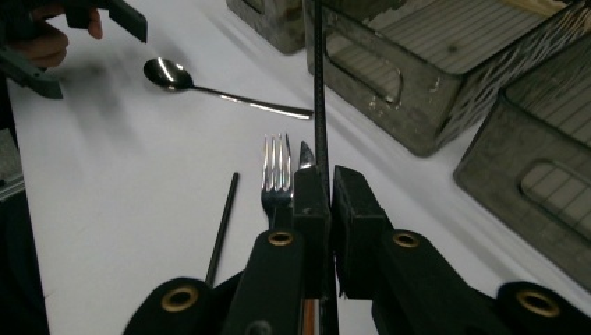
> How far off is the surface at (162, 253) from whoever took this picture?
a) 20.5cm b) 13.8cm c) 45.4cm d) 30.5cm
a) 20.5cm
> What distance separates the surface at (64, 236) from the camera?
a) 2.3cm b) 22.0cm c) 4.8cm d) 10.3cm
b) 22.0cm
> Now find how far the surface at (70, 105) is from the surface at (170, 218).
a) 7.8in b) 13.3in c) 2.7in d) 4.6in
a) 7.8in
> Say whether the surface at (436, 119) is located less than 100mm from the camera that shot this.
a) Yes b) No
b) No
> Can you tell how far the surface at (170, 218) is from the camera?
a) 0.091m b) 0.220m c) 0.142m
b) 0.220m
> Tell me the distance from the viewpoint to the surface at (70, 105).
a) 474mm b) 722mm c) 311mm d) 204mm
c) 311mm
